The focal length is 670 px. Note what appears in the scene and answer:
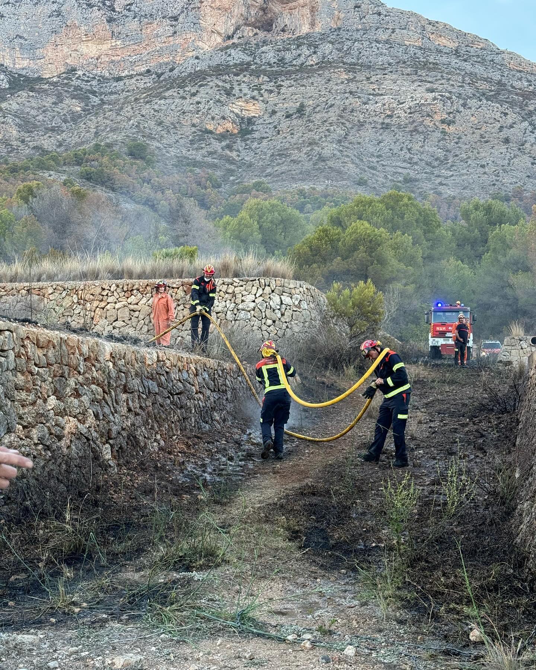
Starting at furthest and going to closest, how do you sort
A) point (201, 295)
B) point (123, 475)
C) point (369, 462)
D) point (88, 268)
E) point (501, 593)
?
point (88, 268) → point (201, 295) → point (369, 462) → point (123, 475) → point (501, 593)

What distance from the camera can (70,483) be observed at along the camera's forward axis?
6328 millimetres

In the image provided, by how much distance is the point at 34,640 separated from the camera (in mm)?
3900

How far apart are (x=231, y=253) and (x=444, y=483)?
1744 centimetres

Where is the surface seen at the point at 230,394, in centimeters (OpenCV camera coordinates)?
(-66, 106, 1186)

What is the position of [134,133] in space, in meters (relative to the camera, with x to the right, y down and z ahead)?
(-11.83, -17.85, 58.84)

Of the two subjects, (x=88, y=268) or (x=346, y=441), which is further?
(x=88, y=268)

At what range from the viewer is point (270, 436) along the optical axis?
380 inches

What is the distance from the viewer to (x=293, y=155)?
197 feet

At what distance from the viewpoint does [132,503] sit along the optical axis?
21.8 ft

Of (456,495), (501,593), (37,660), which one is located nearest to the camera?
(37,660)

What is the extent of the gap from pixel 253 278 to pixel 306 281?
2.88m

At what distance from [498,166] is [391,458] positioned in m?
53.2

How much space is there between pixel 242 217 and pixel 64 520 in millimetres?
32318

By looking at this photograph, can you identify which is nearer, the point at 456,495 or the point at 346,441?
the point at 456,495

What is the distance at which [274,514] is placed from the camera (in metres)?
6.67

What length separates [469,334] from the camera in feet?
77.4

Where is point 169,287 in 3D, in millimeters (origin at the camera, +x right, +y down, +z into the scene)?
(-2889, -1404, 19531)

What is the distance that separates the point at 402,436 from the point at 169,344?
6.54m

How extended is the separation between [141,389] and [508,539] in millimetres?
4845

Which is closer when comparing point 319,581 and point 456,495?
point 319,581

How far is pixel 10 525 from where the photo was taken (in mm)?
5453

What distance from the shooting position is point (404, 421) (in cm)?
848
